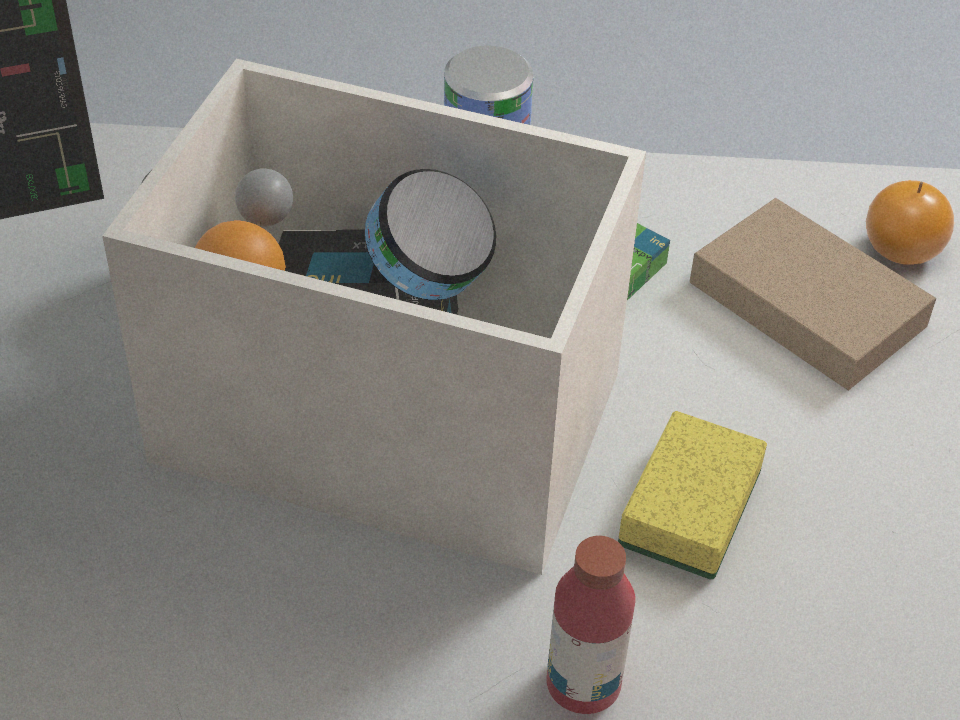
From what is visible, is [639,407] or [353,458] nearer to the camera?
[353,458]

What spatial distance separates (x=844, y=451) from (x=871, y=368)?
86mm

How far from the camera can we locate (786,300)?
4.035 ft

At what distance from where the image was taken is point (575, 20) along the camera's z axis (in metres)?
2.778

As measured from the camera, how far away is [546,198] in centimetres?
110.2

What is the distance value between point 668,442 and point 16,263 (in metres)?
0.555

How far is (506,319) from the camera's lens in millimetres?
1199

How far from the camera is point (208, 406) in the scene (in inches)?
42.27

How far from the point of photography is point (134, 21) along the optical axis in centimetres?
274.2

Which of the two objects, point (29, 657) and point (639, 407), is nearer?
point (29, 657)

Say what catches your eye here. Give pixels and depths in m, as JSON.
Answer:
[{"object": "sponge", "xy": [692, 494], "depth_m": 1.094}, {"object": "can", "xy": [430, 234], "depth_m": 1.039}]

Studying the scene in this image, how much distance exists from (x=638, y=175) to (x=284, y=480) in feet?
1.063

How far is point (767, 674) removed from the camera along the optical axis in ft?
3.391

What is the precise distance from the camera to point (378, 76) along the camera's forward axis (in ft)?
8.695

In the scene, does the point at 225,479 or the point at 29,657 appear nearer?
the point at 29,657

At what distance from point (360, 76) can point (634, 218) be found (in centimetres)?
163.9

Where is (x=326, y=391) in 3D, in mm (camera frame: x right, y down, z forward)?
(-99, 20, 1021)

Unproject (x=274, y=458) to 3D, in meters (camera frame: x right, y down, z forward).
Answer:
(-0.142, 0.068, 1.091)
